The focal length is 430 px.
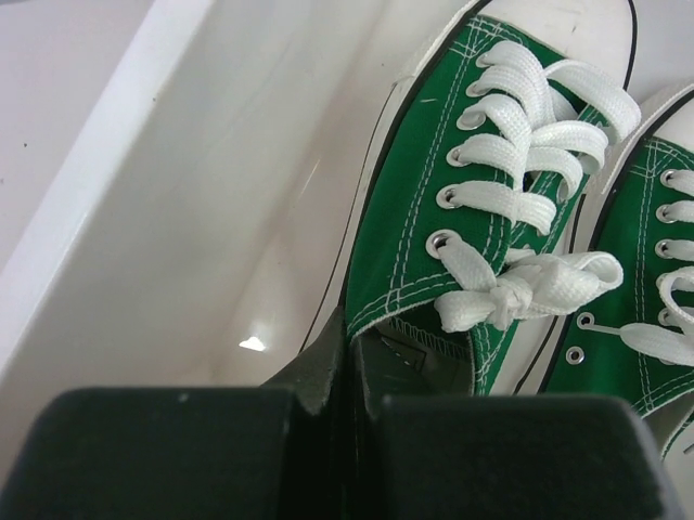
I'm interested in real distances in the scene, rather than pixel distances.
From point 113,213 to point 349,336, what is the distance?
0.209ft

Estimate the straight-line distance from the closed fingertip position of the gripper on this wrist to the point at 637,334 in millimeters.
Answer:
124

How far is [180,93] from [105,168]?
1.9 centimetres

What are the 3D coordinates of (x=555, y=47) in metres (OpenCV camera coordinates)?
(0.081, -0.086, 0.168)

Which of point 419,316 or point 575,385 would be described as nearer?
point 419,316

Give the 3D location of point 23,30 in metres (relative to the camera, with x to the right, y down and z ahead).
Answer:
(-0.232, -0.163, 0.297)

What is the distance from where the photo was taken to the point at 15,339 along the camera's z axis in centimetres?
6.6

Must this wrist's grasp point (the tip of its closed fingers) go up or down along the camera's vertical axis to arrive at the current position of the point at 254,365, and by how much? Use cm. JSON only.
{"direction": "down", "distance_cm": 3.6}

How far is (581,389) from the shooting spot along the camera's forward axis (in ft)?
0.65

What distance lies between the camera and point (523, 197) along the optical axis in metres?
0.12

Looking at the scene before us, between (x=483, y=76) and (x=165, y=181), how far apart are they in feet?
0.35

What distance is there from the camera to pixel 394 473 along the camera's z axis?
0.03m

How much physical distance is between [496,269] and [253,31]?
3.16 inches

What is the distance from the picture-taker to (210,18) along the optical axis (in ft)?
0.24

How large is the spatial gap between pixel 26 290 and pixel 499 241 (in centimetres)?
10.3

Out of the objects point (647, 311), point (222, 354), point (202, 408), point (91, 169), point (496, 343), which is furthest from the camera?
point (222, 354)

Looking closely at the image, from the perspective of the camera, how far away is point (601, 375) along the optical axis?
0.19 m

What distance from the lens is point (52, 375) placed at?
78mm

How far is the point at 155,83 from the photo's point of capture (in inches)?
2.72

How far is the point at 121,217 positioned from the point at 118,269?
1.3 centimetres

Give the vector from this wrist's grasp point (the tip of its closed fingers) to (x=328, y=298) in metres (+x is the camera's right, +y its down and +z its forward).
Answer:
(-0.012, 0.001, 0.082)

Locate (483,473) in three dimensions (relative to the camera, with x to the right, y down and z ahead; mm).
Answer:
(9, 15, 30)

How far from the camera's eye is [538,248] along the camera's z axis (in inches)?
4.94

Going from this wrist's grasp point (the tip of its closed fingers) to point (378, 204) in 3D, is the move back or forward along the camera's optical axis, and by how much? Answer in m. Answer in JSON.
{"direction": "back", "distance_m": 0.022}

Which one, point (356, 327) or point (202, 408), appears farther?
point (356, 327)

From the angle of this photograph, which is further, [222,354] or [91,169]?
[222,354]

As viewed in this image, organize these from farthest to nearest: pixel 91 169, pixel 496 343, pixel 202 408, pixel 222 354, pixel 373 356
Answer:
pixel 222 354 → pixel 496 343 → pixel 373 356 → pixel 91 169 → pixel 202 408
